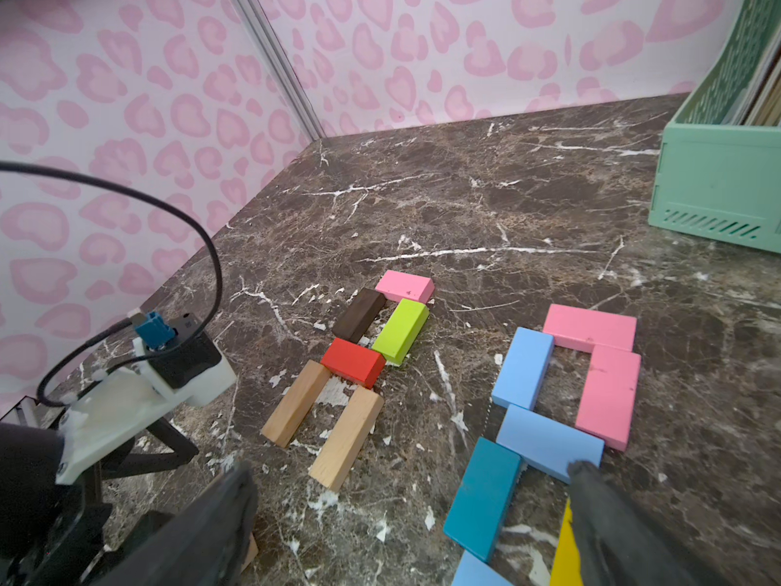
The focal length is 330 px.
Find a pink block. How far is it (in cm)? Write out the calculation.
Position in the image: (606, 406)
Edge pixels: (600, 437), (621, 350)
Size in the image = √((621 − 600)² + (437 − 350)²) = 89 px
Physical size ≈ 6.0 cm
Distance from the camera = focal length × physical size / size in the image = 330 × 6.0 / 89 = 22.2 cm
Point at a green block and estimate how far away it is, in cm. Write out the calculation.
Position in the image: (399, 334)
Edge pixels: (385, 357), (416, 302)
Size in the image = √((416 − 385)² + (357 − 302)²) = 63 px
Physical size ≈ 6.1 cm
Distance from the camera = focal length × physical size / size in the image = 330 × 6.1 / 63 = 32.0 cm
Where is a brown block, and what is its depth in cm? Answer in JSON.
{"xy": [304, 391], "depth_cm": 31.3}
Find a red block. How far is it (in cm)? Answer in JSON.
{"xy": [356, 363], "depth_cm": 31.1}
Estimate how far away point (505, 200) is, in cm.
40.6
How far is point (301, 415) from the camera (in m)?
0.309
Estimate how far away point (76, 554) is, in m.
0.158
